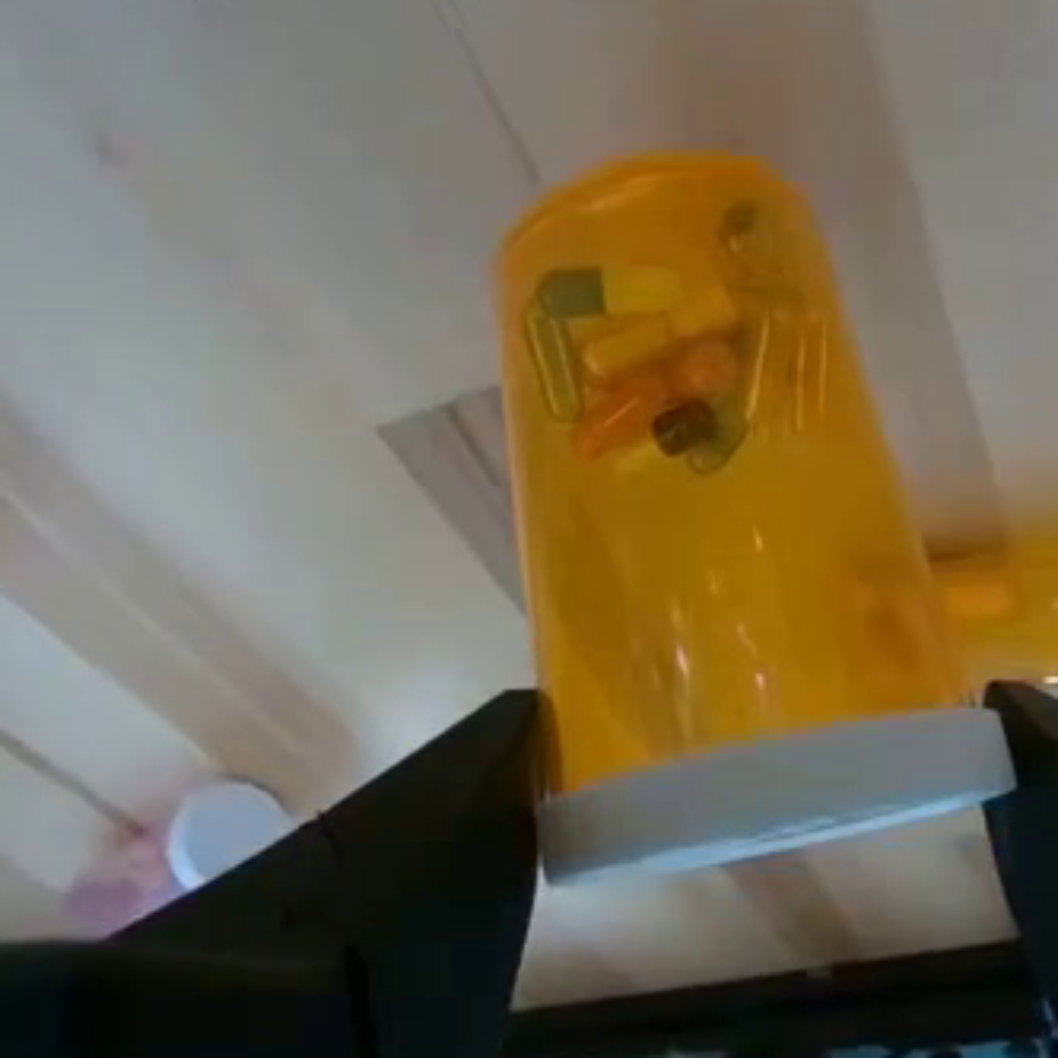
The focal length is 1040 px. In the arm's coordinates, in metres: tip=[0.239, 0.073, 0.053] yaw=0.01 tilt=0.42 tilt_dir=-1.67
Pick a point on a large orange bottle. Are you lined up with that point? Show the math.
Large orange bottle: at (703, 503)
Going straight down, the gripper lands at: (759, 387)
Offset right in the image ≈ -0.008 m
Offset up in the image ≈ 0.026 m (measured parallel to the ground, though from here the point appears below the landing spot)
Image right, in the arm's axes = (cos(yaw), sin(yaw)) = (cos(0.01), sin(0.01)) = (1.000, 0.010)
Image up, in the arm's axes = (-sin(yaw), cos(yaw)) = (-0.010, 1.000)
Move = offset right * image right + offset up * image up = -0.008 * (1.000, 0.010) + 0.026 * (-0.010, 1.000) = (-0.008, 0.026) m
Target = tip + move = (0.239, 0.073) + (-0.008, 0.026) = (0.231, 0.099) m
Length of the move = sqrt((-0.008)^2 + 0.026^2) = 0.027 m
Lined up (within 0.02 m)? 0.027 >= 0.02, so no
